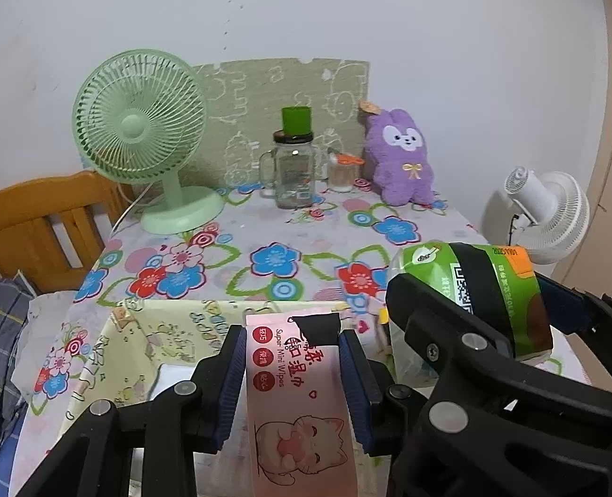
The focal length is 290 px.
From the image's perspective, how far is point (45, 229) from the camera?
0.553 m

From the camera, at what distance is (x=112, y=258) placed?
41.5 cm

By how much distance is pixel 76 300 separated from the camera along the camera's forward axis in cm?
33.0

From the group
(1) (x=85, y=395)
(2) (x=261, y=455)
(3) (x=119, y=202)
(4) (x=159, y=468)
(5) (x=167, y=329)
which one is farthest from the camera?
(3) (x=119, y=202)

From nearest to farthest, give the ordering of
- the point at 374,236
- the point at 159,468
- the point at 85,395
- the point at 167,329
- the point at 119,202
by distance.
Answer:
1. the point at 159,468
2. the point at 85,395
3. the point at 167,329
4. the point at 374,236
5. the point at 119,202

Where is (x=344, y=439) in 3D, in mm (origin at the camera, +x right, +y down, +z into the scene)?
(15, 71, 91)

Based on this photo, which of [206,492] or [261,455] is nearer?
[261,455]

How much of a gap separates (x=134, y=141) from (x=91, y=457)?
1.320 feet

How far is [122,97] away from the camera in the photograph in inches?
11.58

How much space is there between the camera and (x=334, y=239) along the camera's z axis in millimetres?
458

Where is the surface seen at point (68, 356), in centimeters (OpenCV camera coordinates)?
(-29.2, 13.2, 24.9)

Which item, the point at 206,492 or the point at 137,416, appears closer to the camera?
the point at 137,416

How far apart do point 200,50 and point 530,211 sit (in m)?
0.873

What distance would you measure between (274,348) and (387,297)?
0.048 m

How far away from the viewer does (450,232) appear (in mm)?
482

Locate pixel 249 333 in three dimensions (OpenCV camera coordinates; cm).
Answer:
(-2.3, 3.5, 11.5)

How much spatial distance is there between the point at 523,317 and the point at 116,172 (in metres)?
0.488

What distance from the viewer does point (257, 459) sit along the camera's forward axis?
0.084 m

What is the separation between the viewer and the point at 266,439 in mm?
89

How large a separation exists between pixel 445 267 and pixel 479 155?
2.540 ft

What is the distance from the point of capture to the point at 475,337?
6.1 centimetres

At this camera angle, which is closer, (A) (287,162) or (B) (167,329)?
(B) (167,329)

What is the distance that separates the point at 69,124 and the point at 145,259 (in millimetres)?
419
